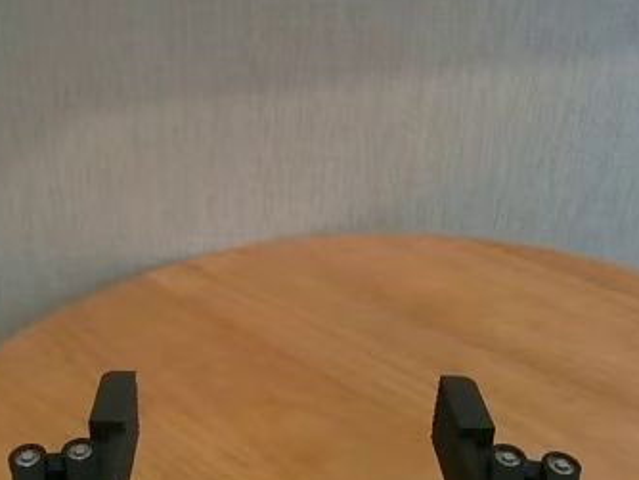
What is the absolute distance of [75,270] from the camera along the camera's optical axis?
1.673 ft

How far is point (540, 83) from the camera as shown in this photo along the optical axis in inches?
23.56

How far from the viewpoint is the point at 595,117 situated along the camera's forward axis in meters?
0.640

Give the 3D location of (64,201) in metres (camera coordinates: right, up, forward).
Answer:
(-0.169, 0.025, 0.482)

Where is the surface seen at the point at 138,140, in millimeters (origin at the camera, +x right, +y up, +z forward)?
(-119, 66, 484)

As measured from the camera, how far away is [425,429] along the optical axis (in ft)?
1.323

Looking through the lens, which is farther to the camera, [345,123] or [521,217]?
[521,217]

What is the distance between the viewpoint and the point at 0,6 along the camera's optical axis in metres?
0.409

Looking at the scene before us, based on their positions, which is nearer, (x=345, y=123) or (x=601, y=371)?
(x=601, y=371)

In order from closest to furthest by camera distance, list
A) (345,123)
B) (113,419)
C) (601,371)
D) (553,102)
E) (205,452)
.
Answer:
1. (113,419)
2. (205,452)
3. (601,371)
4. (345,123)
5. (553,102)

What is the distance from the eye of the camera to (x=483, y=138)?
602 mm

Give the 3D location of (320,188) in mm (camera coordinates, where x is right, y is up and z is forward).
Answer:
(0, 39, 561)

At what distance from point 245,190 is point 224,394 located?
0.170 m

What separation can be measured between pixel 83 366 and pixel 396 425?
18.1 cm

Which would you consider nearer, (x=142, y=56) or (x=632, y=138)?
(x=142, y=56)

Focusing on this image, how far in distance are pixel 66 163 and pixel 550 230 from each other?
16.65 inches

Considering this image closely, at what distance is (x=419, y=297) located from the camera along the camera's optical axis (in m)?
0.508

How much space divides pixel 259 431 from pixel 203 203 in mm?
189

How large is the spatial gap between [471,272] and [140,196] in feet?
0.770

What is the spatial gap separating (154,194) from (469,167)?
0.255 metres

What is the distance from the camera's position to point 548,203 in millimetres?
665

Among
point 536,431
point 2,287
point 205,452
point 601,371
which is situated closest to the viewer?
point 205,452

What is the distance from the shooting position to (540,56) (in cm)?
58.6
